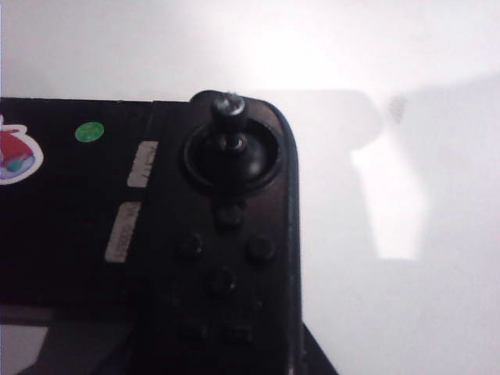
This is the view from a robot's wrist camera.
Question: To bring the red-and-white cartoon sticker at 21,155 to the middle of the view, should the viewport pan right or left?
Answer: Left.

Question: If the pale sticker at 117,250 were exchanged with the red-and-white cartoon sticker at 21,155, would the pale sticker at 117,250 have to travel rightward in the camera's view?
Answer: No.

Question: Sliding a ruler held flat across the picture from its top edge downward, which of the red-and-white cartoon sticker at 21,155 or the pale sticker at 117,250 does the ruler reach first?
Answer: The red-and-white cartoon sticker.

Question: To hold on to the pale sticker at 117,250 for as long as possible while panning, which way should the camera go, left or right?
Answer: Left.

